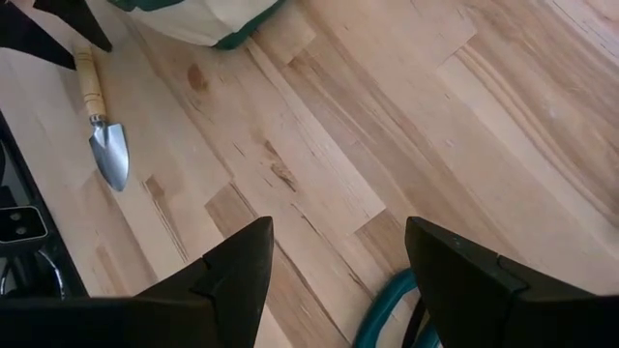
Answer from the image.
Find the left/right offset of the handle at (84, 62) relative to the tips of the gripper.
=> left 10.4 inches
Test item: indicate whether the shiny metal trowel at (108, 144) is located left or right of the gripper.
=> left
How far forward until the jaws are level with the handle at (84, 62)?
=> about 10.4 inches
How far up or down in the gripper frame must the TCP shift to be aligned with the handle at (84, 62)?
=> up 2.0 inches
I need the approach-axis distance from the fingertips to the shiny metal trowel.
=> about 8.8 inches
